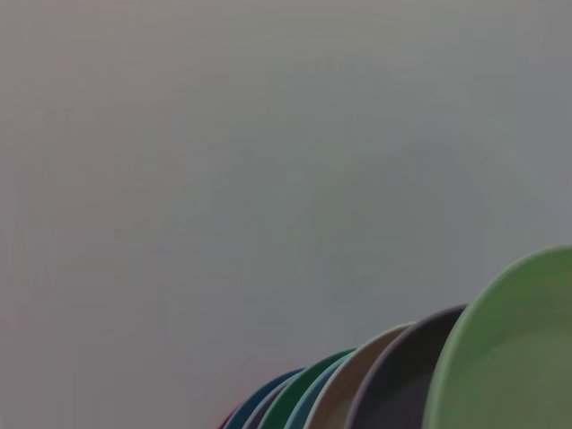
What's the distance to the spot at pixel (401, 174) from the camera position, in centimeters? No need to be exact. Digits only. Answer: 45
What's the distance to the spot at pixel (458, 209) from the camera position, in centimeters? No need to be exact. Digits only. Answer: 45
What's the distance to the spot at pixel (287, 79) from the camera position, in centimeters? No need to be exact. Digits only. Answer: 45
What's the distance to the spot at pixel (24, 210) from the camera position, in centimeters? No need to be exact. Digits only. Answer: 41
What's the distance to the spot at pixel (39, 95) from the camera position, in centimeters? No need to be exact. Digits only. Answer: 43
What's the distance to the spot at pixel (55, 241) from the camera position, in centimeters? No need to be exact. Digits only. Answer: 41
